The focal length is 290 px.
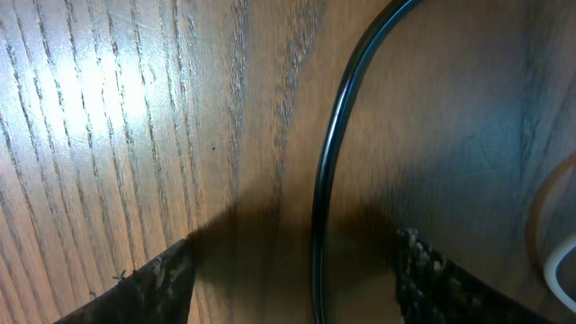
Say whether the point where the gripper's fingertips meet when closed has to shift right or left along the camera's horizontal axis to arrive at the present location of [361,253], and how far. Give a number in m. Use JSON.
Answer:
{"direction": "right", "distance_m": 0.025}

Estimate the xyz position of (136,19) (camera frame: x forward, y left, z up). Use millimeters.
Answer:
(74, 38, 36)

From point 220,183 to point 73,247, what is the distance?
5.6 cm

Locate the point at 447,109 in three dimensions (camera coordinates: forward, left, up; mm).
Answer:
(81, -45, 14)

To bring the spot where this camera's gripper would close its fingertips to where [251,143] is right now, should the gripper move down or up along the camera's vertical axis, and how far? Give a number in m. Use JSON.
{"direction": "up", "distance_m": 0.040}

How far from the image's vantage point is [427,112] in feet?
0.266

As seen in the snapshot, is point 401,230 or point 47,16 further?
point 401,230

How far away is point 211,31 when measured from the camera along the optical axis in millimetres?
74

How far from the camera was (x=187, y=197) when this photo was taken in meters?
0.090

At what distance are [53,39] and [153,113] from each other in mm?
30

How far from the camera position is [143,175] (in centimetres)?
8.8

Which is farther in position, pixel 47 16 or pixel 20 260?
pixel 20 260

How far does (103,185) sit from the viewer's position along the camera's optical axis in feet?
0.292

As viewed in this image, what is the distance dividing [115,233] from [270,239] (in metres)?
0.051

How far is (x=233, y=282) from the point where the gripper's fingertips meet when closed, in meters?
0.020

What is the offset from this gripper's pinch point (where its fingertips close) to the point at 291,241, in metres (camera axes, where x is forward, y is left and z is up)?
(0.000, -0.002, 0.008)

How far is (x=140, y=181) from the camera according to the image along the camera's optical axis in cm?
8.8

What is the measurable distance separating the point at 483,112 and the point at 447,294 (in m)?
0.050

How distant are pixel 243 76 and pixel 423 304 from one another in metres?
0.076

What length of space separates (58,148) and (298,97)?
0.072 metres

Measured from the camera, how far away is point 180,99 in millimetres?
80

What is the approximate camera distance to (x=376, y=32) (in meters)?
0.074

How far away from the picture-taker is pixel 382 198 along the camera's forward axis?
0.090 meters

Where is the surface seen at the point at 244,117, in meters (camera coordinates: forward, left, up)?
(0.082, 0.011, 0.012)
